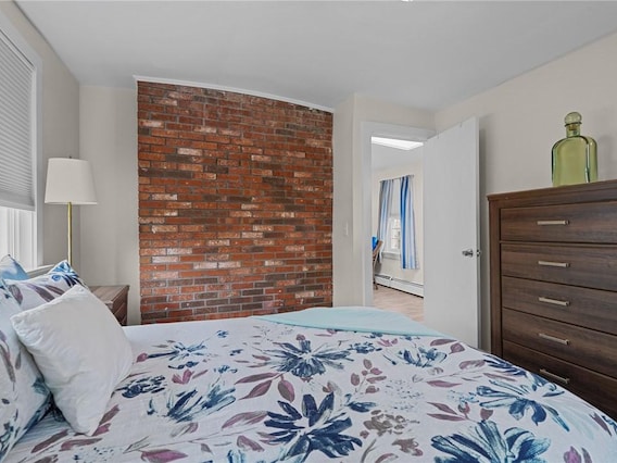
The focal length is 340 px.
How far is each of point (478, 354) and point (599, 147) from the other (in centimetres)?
179

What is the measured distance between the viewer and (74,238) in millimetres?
2783

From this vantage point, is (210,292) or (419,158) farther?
(419,158)

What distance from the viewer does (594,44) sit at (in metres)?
2.08

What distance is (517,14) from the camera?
186 cm

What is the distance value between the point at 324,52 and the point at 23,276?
2125 mm

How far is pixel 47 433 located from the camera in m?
0.82

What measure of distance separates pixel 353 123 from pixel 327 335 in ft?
7.00

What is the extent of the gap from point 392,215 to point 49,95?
18.4 ft

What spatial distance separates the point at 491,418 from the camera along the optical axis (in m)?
0.82

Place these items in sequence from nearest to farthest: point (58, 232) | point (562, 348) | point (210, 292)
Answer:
point (562, 348) < point (58, 232) < point (210, 292)

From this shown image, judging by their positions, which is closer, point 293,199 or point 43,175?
point 43,175

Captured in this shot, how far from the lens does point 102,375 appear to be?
948 mm

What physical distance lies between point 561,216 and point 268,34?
2.04 metres

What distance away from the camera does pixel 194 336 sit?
1.50m

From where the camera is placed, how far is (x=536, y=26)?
197cm

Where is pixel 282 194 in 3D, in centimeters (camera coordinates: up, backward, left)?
(36, -322, 24)

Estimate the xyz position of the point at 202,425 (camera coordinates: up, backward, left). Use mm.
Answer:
(-475, -836, 258)

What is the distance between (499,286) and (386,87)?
6.04 feet

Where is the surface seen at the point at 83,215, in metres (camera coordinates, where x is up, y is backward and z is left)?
(0.13, -2.88, 1.87)

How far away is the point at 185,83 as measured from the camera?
2.89 metres

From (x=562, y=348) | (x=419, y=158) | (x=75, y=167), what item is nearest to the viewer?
(x=562, y=348)

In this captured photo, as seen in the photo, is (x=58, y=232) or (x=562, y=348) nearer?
(x=562, y=348)
